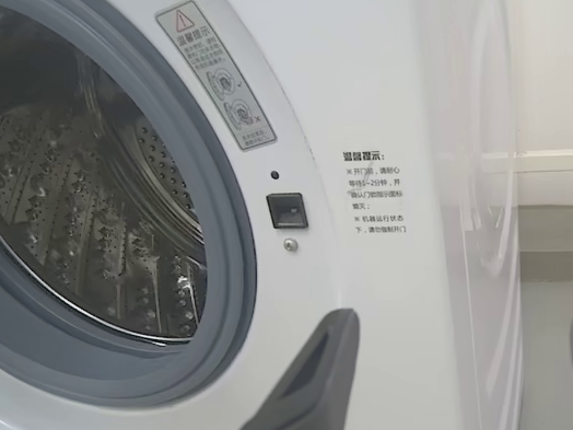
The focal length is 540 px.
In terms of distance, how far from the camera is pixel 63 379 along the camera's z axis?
19.01 inches

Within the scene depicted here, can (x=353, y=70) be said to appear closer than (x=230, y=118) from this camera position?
Yes

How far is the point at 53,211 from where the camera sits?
2.286 feet

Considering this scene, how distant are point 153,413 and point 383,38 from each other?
35.2 centimetres

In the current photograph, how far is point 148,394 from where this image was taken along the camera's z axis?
0.45 metres

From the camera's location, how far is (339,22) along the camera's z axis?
249 millimetres

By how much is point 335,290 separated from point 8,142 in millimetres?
428

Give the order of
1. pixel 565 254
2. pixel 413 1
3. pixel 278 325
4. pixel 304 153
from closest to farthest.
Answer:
1. pixel 413 1
2. pixel 304 153
3. pixel 278 325
4. pixel 565 254

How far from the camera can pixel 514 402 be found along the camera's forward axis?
57.9cm

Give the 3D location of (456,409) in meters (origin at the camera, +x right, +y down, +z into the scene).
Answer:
(0.100, 0.120, 0.310)

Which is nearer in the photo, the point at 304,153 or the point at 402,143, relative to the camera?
the point at 402,143

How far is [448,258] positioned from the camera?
0.923ft

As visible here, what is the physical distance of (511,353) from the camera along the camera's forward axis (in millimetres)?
548

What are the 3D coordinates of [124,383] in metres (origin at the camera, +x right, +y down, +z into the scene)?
(-0.121, 0.131, 0.461)

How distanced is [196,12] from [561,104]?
87.5cm

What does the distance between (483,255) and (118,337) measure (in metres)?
0.33

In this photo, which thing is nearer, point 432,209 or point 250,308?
point 432,209

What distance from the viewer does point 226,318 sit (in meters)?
0.38

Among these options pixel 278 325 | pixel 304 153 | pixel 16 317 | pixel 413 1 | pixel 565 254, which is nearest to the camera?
pixel 413 1

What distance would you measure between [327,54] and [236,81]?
6.3 cm

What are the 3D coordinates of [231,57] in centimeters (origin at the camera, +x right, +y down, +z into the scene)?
(-2.6, -8.0, 29.8)

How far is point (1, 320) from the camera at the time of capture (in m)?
0.51

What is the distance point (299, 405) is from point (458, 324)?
243 mm
